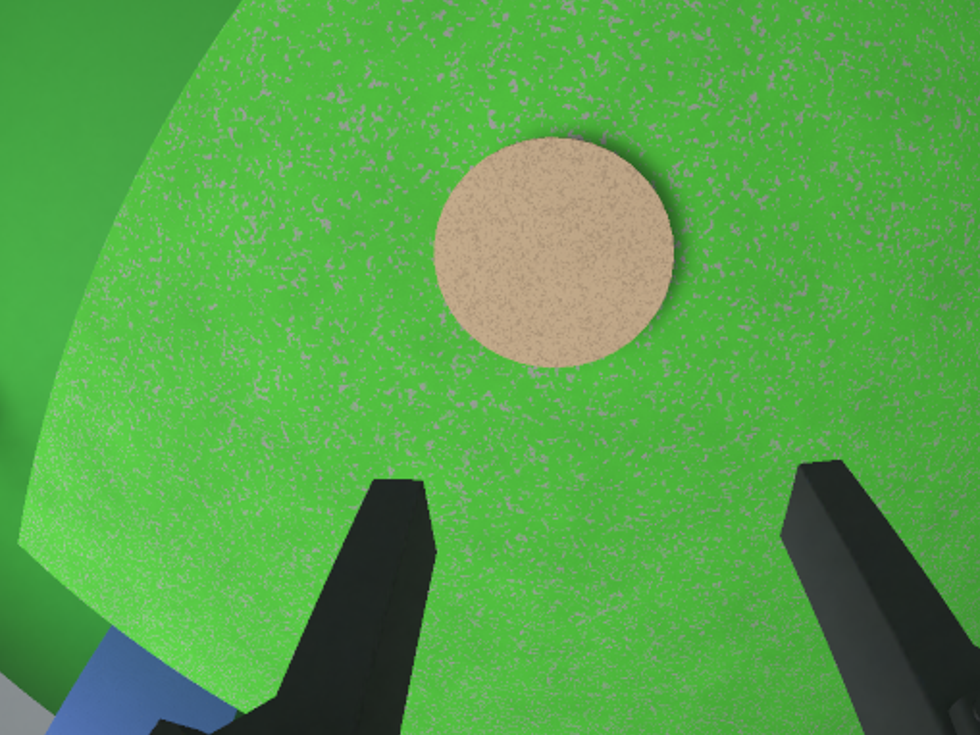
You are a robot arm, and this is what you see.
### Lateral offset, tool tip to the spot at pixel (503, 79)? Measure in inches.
Left: 1.1 inches

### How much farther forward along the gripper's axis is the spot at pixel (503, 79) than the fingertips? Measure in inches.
6.0 inches

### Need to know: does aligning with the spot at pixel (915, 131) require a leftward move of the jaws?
No

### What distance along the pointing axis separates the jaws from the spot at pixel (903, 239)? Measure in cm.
14.8 centimeters

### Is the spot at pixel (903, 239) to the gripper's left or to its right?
Right

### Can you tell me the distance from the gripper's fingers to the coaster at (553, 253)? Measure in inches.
5.8 inches

